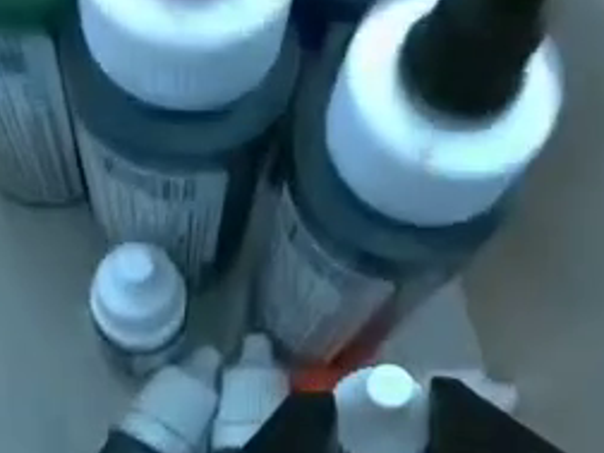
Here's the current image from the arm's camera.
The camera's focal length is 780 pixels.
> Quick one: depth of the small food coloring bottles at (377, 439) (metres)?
0.101 metres
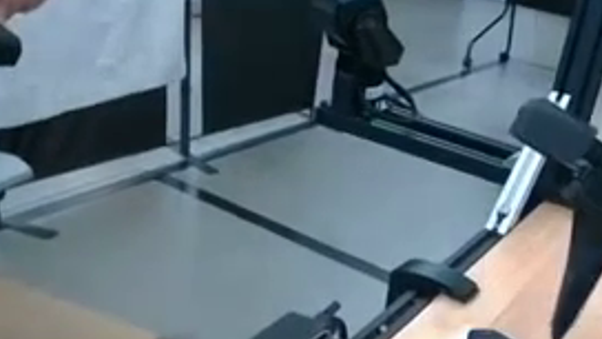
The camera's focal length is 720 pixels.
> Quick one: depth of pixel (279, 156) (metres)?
2.912 metres
